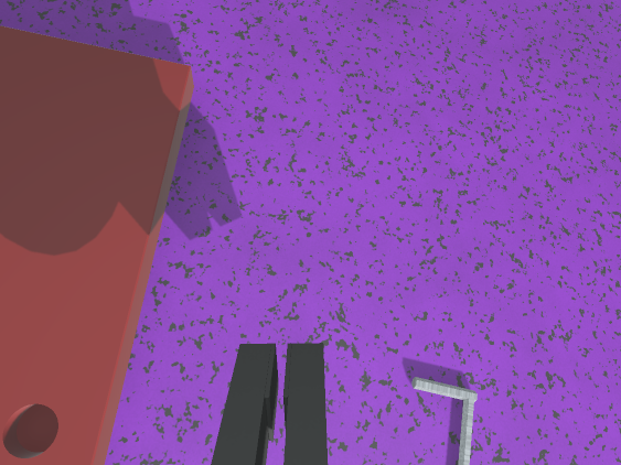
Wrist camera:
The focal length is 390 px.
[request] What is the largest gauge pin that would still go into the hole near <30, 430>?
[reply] 0.6 inches
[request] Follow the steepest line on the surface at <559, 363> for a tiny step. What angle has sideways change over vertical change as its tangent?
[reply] 90 degrees
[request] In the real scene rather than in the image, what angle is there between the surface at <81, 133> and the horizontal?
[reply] 0 degrees
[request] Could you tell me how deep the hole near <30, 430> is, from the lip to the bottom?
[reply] 0.3 inches
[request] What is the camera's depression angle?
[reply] 70 degrees
